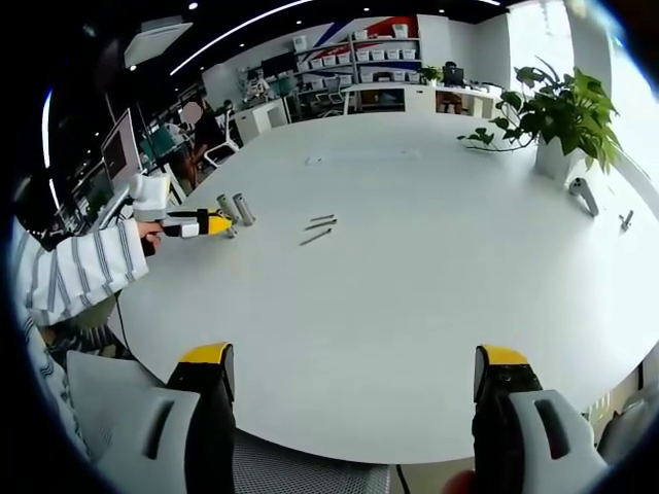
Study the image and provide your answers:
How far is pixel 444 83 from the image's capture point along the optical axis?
2.320 m

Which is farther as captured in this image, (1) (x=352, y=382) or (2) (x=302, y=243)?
(2) (x=302, y=243)

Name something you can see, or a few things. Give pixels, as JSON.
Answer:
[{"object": "striped sleeve", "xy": [77, 272]}]

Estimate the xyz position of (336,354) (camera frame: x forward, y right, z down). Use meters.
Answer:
(0.208, -0.008, 0.106)

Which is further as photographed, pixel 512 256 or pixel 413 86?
pixel 413 86

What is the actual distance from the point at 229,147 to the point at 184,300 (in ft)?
7.563

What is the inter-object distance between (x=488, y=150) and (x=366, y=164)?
1.269 ft

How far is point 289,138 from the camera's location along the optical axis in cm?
77.3

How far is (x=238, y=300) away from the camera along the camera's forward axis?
274 mm

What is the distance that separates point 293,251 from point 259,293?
82mm

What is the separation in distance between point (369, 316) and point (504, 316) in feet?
0.531

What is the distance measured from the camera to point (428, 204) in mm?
350

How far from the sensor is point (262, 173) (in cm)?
56.1

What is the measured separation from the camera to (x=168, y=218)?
255mm

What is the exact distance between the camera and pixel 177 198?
152.0cm

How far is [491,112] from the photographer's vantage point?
193.6 cm

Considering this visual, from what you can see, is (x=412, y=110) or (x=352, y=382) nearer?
(x=352, y=382)

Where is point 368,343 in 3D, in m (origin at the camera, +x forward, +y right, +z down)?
(0.212, 0.025, 0.094)
